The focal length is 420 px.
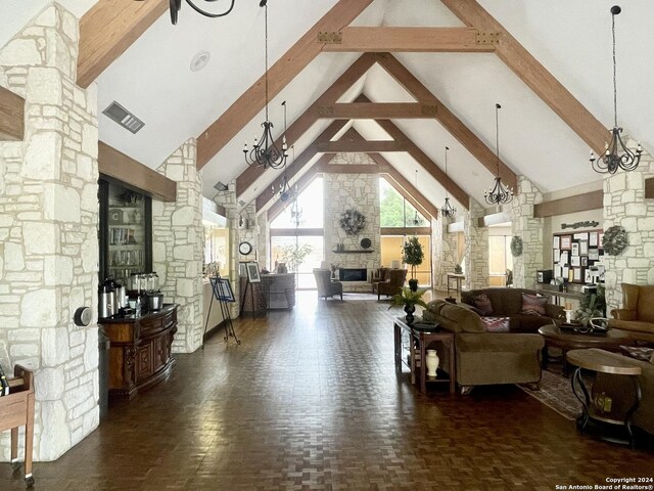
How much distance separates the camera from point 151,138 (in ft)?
18.6

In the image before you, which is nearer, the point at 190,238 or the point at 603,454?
the point at 603,454

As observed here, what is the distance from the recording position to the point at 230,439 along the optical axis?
11.9 ft

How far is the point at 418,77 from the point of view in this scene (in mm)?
9469

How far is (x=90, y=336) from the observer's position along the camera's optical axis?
3775 millimetres

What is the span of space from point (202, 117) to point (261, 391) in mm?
4027

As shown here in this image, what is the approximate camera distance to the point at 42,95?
10.7ft

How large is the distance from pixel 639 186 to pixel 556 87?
6.65 feet

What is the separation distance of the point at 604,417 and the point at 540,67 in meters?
5.27

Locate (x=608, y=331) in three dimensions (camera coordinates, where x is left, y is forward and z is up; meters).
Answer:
(-3.50, 5.22, -1.07)

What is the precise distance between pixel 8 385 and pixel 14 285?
0.77 metres

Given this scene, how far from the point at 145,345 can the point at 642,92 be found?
723 centimetres

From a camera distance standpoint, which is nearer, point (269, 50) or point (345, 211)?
point (269, 50)

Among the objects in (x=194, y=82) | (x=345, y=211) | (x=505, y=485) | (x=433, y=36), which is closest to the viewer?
(x=505, y=485)

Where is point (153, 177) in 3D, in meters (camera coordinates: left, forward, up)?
(2.43, 5.90, 0.95)

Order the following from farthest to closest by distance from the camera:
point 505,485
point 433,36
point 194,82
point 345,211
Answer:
1. point 345,211
2. point 433,36
3. point 194,82
4. point 505,485

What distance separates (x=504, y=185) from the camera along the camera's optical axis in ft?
34.0

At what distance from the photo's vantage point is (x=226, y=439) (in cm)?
362

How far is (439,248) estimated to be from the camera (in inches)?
624

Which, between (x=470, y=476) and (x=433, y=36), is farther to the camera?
(x=433, y=36)

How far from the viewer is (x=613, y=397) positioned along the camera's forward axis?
3688mm

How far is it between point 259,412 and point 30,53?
12.1 feet

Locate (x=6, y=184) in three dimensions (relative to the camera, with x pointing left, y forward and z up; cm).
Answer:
(251, 329, 48)
